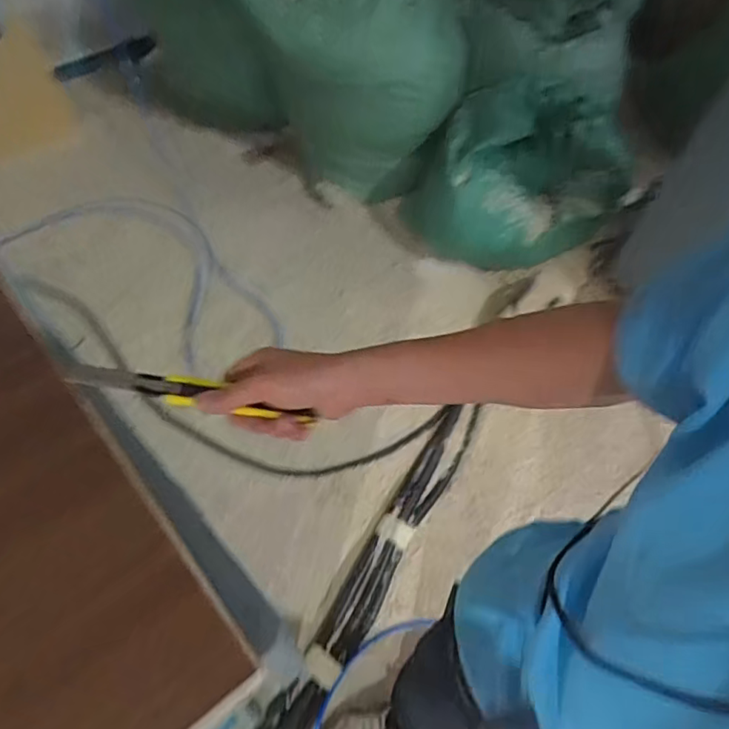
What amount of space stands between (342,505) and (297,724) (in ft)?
1.58

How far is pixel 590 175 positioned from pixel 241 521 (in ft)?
4.89

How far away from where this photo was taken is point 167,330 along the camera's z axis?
1648 millimetres

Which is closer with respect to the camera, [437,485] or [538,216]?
[437,485]

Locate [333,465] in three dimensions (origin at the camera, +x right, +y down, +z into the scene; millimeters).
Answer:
(-83, 267, 1534)

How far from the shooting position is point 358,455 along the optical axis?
1557 mm

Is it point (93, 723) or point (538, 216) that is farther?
point (538, 216)

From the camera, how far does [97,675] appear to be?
55.1 cm

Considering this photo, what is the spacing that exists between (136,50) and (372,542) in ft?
6.84

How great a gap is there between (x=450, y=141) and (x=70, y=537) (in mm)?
1443

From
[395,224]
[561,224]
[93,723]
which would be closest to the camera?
[93,723]

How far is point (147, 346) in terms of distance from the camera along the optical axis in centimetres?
164.3

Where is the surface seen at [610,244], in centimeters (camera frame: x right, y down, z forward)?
(76.2, -37.3, 179.5)

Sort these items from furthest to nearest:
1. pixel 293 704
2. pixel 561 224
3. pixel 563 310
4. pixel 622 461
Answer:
pixel 561 224 → pixel 622 461 → pixel 293 704 → pixel 563 310

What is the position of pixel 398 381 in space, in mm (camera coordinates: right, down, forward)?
(29, 15, 495)

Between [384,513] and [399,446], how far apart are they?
0.20m

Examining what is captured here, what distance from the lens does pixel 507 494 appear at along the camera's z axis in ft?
5.11

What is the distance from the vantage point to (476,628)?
536mm

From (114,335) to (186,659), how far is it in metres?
1.22

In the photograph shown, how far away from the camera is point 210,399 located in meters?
0.52

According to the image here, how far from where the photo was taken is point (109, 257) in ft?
5.91

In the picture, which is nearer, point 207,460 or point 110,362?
point 207,460

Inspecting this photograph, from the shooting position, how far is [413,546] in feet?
4.72
